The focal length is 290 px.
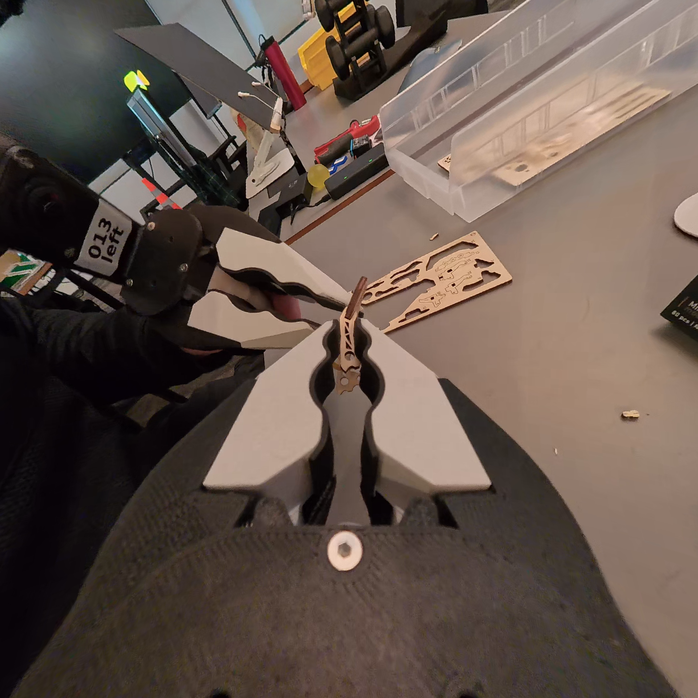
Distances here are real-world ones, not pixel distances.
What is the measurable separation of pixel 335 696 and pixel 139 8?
12.482 feet

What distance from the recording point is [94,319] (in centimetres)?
30.6

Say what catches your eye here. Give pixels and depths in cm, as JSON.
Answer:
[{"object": "punched wooden sheet", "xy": [445, 277], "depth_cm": 31.0}]

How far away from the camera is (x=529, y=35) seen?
38.8 cm

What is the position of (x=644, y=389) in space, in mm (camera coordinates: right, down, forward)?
(185, 25, 183)

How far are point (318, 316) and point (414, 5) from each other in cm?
159.6

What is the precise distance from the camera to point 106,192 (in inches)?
139.50

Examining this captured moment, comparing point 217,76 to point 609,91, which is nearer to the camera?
point 609,91

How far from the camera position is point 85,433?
21.7 cm

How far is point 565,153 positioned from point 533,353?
0.247 meters

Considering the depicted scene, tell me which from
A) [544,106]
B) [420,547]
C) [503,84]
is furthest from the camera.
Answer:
[503,84]

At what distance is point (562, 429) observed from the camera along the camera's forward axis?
0.628 feet

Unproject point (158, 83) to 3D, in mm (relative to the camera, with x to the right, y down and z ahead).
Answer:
(-1650, -2302, 2535)

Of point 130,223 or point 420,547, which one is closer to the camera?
point 420,547

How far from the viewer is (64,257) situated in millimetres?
152

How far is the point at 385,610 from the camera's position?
1.69 inches

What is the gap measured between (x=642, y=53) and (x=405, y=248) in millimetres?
257

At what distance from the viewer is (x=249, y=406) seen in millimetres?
83
